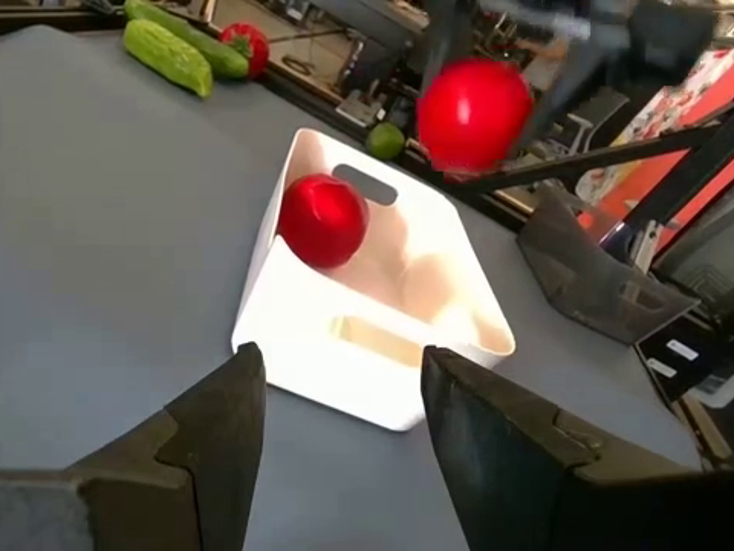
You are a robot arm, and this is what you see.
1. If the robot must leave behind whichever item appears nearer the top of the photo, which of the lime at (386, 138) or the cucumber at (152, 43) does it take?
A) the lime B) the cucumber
A)
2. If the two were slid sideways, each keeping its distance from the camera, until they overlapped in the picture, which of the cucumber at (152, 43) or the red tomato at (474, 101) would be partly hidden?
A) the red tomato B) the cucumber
B)
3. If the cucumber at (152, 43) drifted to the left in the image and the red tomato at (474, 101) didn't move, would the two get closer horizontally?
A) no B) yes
A)
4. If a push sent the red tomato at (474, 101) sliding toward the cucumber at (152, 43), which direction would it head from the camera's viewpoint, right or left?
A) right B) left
B)
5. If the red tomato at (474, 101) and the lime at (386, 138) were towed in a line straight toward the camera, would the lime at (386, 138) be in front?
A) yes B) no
B)
